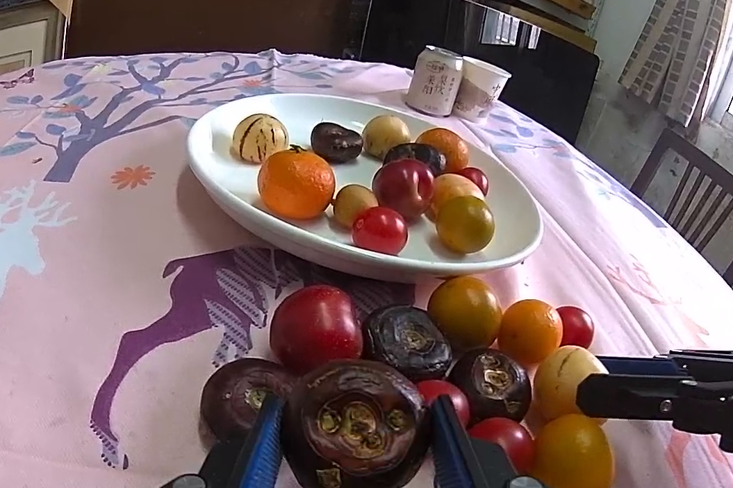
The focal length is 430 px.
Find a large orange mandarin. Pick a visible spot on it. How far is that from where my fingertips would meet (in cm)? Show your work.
Where the fingertips would meet: at (355, 413), depth ~ 13.1 cm
Large orange mandarin: at (294, 178), depth ~ 23.0 cm
Ahead = object depth - fingertip depth = 23.0 - 13.1 = 9.9 cm
Right of the fingertips ~ -3.4 cm
Down from the fingertips ~ -10.4 cm
Distance = sqrt(ahead**2 + right**2 + down**2) = sqrt(9.9**2 + (-3.4)**2 + (-10.4)**2) = 14.8 cm
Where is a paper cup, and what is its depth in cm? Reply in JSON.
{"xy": [483, 80], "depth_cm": 50.6}
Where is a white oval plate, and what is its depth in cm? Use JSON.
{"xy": [522, 206], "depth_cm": 30.4}
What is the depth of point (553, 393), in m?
0.169
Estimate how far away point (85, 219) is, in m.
0.222
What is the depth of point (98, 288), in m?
0.188
